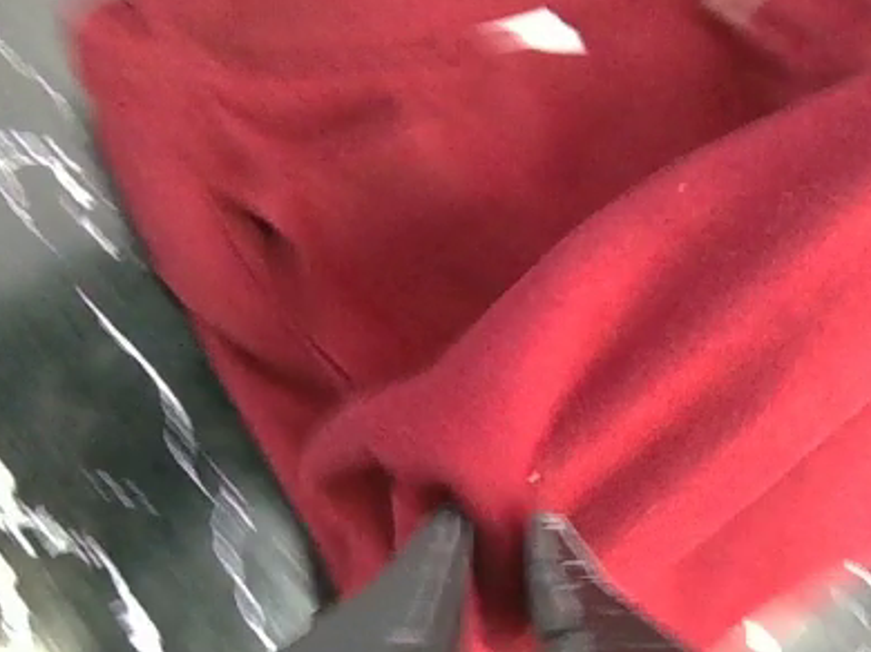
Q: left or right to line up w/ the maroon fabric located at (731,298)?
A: Right
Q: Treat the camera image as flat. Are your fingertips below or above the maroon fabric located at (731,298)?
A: Below
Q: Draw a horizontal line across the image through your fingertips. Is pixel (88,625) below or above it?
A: Below
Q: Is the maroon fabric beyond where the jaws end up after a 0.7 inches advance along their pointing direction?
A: Yes
